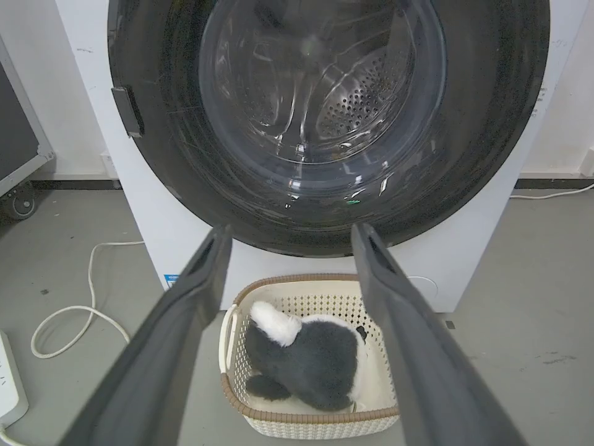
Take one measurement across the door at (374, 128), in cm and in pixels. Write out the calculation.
True size ≈ 47.8 cm
Edge pixels: (125, 128), (523, 128)
Apparent size = 523 - 125 = 398 px
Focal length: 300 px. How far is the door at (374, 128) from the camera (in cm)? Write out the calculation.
Depth = focal length · true size / apparent size = 300 · 47.8 / 398 = 36.0 cm
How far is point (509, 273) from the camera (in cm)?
75.5
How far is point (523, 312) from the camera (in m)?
0.664
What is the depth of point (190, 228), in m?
0.512
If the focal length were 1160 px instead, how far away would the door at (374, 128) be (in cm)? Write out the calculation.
Depth = focal length · true size / apparent size = 1160 · 47.8 / 398 = 139.3 cm
